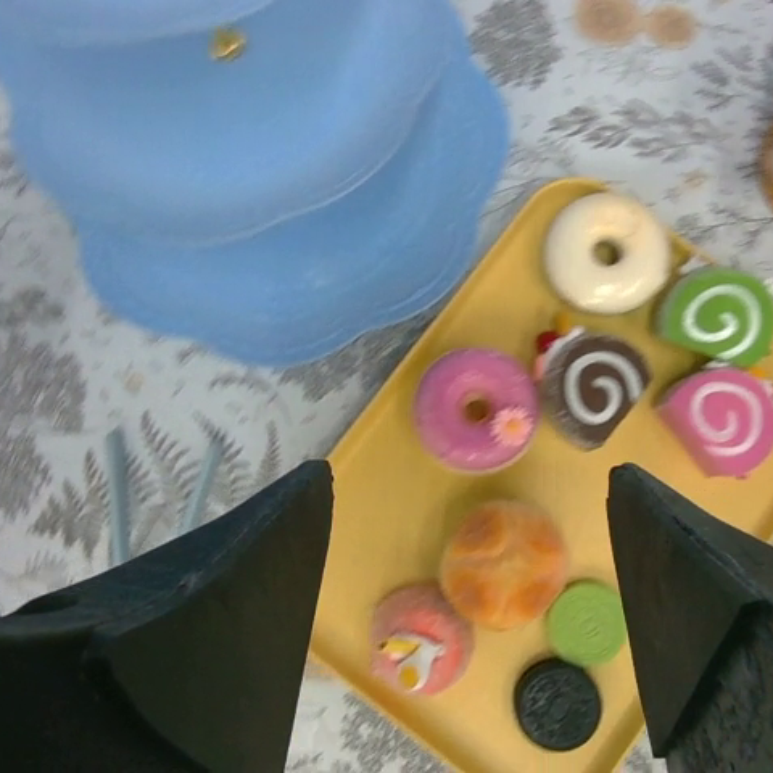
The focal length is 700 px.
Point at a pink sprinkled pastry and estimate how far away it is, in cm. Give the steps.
Pixel: (719, 409)
Opposite edges: (695, 375), (763, 463)
Span in the image = √((763 - 695)² + (463 - 375)²) = 111 px
Real span ≈ 5.8 cm
Depth = focal length × real span / span in the image = 700 × 5.8 / 111 = 36.6 cm
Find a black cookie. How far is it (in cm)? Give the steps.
Pixel: (558, 704)
Opposite edges: (518, 686), (597, 726)
Span in the image = √((597 - 518)² + (726 - 686)²) = 89 px
Real span ≈ 4.5 cm
Depth = focal length × real span / span in the image = 700 × 4.5 / 89 = 35.4 cm
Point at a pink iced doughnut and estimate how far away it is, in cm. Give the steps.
Pixel: (477, 390)
Opposite edges: (475, 348), (475, 472)
Span in the image = 472 - 348 = 124 px
Real span ≈ 6.5 cm
Depth = focal length × real span / span in the image = 700 × 6.5 / 124 = 36.7 cm
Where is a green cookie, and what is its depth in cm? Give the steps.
Pixel: (586, 624)
Opposite edges: (576, 581), (593, 664)
Span in the image = √((593 - 576)² + (664 - 581)²) = 85 px
Real span ≈ 4.4 cm
Depth = focal length × real span / span in the image = 700 × 4.4 / 85 = 36.2 cm
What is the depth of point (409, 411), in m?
0.39
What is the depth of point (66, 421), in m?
0.39
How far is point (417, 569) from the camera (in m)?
0.38
